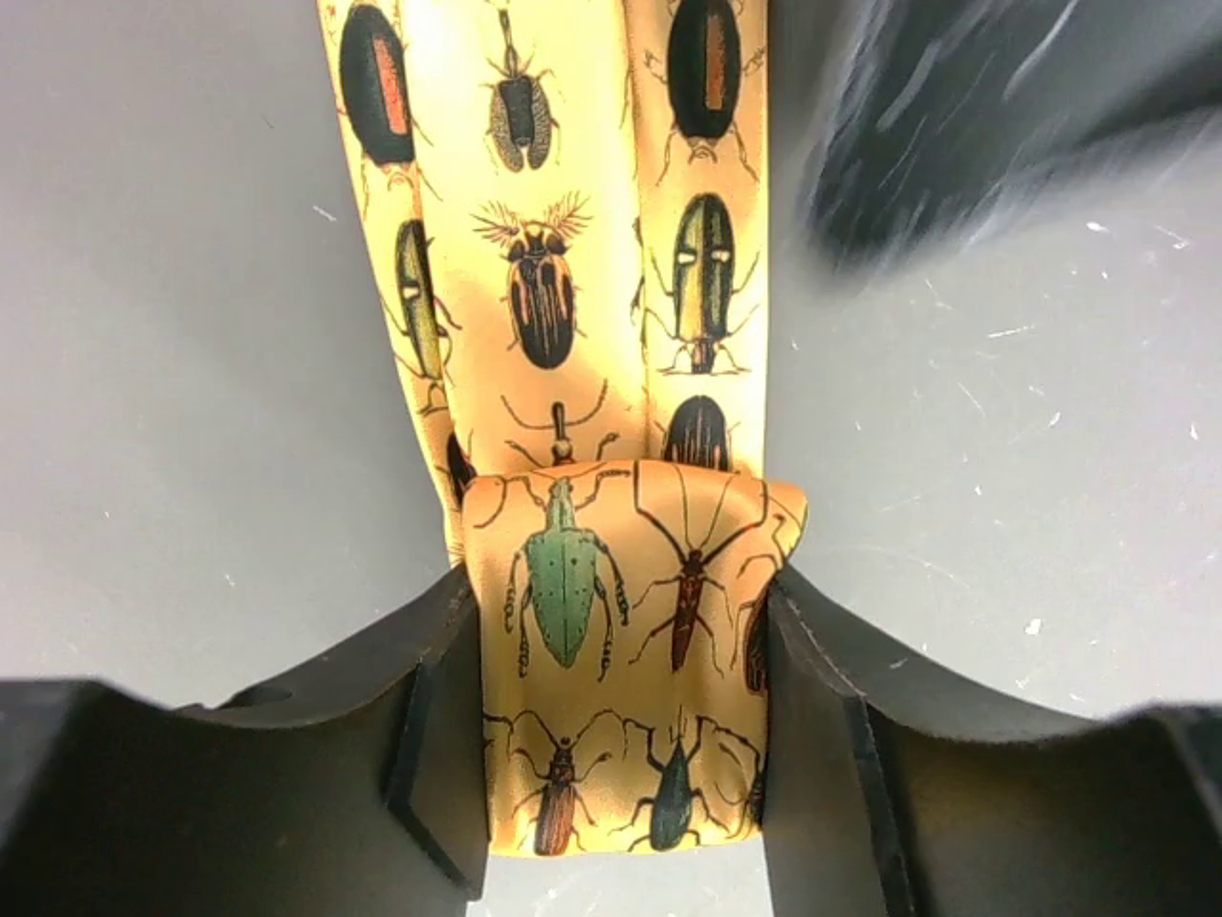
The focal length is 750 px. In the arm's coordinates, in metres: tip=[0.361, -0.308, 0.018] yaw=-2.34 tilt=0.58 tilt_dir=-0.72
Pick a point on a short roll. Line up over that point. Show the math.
Short roll: pixel (621, 631)
Where the gripper would land: (625, 555)
Offset right in the image ≈ 0.001 m
Offset up in the image ≈ 0.000 m
Image right, in the arm's axes = (cos(yaw), sin(yaw)) = (cos(-2.34), sin(-2.34)) = (-0.696, -0.718)
Image up, in the arm's axes = (-sin(yaw), cos(yaw)) = (0.718, -0.696)
Move = offset right × image right + offset up × image up = 0.001 × (-0.696, -0.718) + 0.000 × (0.718, -0.696) = (-0.001, -0.001) m
Goal = tip + move = (0.361, -0.308) + (-0.001, -0.001) = (0.360, -0.309) m
Length of the move = √((-0.001)² + (-0.001)²) = 0.001 m
Already lined up (within 0.02 m)? 0.001 < 0.02, so yes
